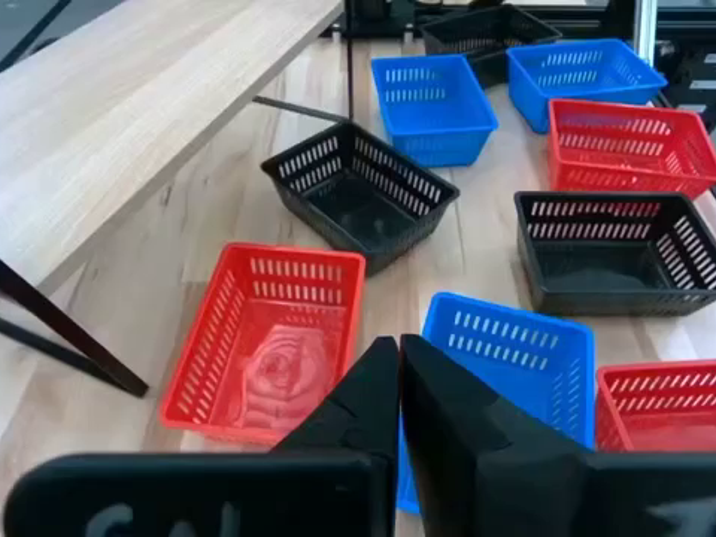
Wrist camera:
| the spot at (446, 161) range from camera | 54.5 cm |
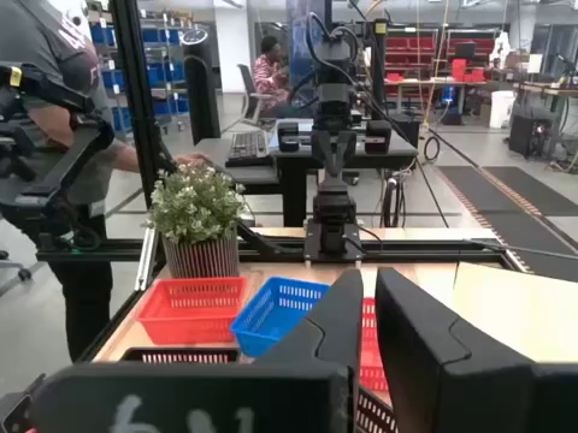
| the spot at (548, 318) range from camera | 40.8 cm |
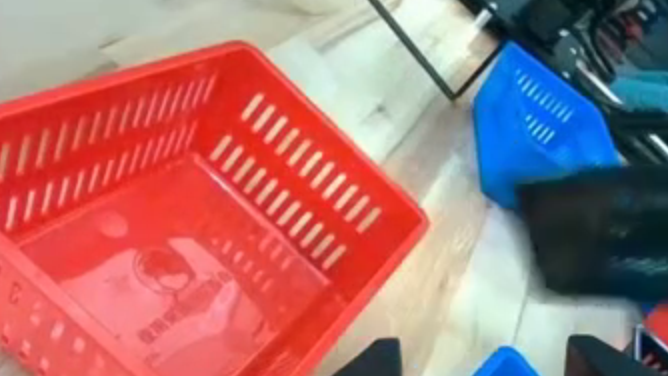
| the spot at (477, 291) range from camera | 38.0 cm |
